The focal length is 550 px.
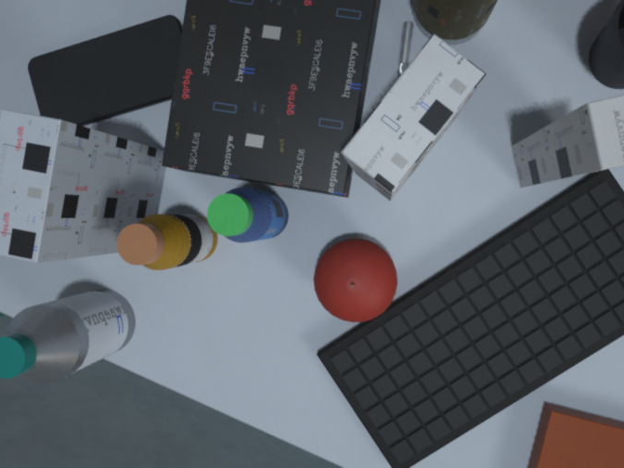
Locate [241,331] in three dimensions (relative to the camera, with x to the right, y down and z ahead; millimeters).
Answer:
(-65, 91, 518)

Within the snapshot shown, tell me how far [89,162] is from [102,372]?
34.18 inches

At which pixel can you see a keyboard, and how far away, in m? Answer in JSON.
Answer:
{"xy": [504, 320], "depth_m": 0.472}

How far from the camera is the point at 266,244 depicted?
51.2cm

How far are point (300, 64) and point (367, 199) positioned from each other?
132 mm

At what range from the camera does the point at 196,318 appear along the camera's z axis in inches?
20.61

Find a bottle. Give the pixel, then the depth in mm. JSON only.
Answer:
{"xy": [167, 241], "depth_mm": 419}

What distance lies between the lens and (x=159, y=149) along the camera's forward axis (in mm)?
501

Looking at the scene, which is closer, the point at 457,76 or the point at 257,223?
the point at 457,76

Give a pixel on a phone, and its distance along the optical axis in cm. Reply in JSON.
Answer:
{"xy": [109, 72], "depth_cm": 51.9}

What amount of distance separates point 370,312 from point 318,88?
0.187m

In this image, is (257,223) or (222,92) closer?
(257,223)

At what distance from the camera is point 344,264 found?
44.0cm

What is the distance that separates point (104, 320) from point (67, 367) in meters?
0.054

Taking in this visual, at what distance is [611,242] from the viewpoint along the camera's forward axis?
0.455m

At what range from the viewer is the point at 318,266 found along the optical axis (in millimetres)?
458

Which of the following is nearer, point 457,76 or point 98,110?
point 457,76

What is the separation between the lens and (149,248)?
0.401m

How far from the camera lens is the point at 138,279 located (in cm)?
53.0

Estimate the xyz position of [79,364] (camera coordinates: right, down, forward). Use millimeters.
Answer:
(-184, 104, 447)
